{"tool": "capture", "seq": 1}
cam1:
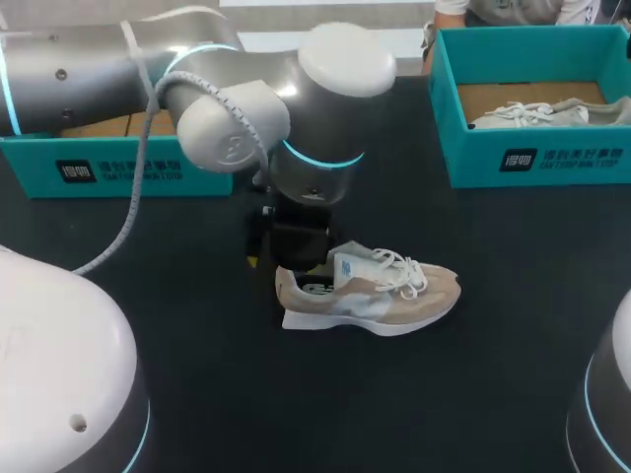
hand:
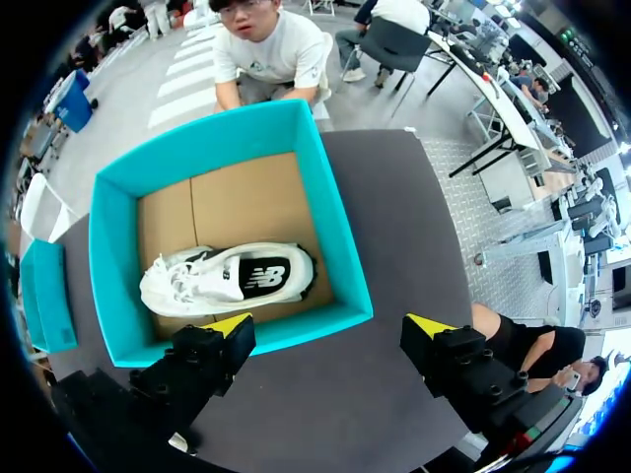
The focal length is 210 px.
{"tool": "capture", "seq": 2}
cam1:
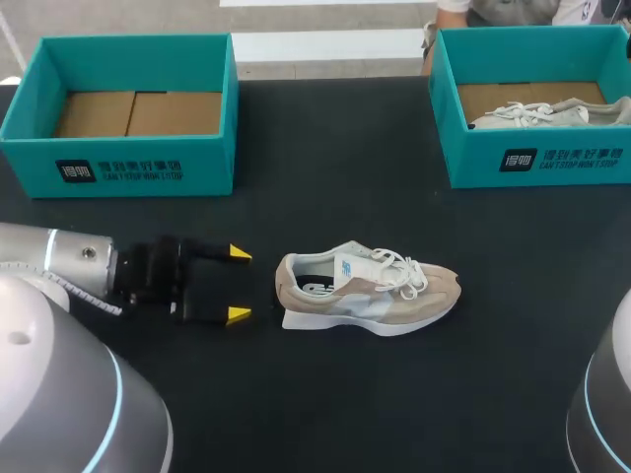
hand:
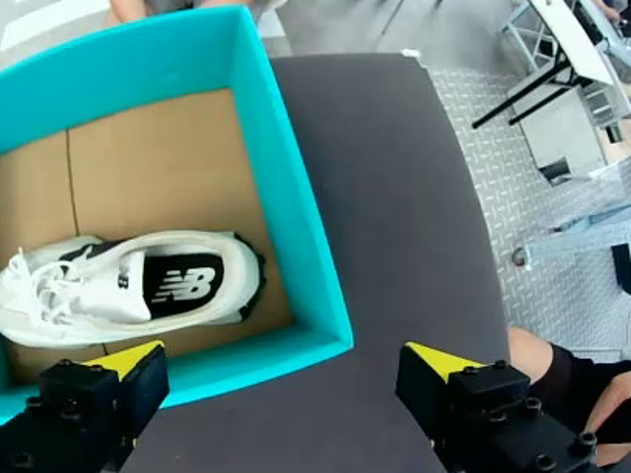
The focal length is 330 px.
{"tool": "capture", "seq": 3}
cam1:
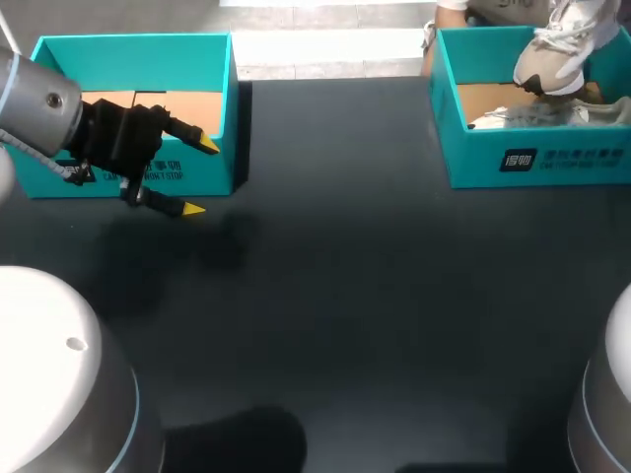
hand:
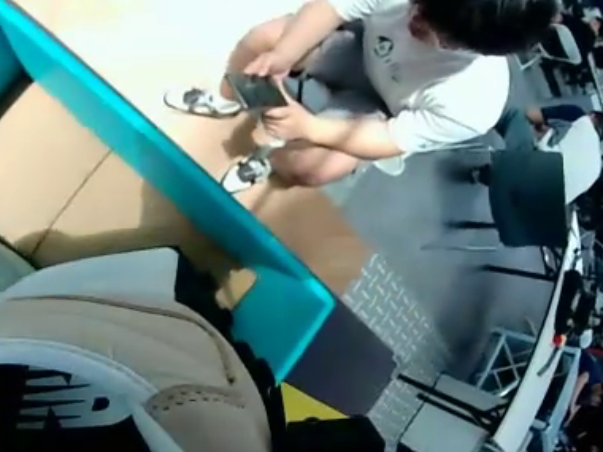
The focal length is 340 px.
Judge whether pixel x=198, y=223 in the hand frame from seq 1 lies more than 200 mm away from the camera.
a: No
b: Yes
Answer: b
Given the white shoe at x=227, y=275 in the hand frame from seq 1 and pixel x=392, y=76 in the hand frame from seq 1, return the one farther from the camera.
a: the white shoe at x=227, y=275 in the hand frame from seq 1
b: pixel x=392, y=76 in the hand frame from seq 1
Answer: b
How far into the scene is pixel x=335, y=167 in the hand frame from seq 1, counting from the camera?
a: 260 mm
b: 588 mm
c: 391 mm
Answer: c
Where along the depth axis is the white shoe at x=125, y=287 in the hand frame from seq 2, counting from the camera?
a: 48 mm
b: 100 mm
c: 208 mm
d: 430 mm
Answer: c
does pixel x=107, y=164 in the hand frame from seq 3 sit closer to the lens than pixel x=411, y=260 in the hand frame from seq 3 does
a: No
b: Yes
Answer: b
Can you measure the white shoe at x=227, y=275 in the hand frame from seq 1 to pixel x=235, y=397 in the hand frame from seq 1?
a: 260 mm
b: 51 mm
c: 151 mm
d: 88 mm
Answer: a
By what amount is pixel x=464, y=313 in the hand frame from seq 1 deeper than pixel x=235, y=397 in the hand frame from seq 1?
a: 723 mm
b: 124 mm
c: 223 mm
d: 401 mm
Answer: b
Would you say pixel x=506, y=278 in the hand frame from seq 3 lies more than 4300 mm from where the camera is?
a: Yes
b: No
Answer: b
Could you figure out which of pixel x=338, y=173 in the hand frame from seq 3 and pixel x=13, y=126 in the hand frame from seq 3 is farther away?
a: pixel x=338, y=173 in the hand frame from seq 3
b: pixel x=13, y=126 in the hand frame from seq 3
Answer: a
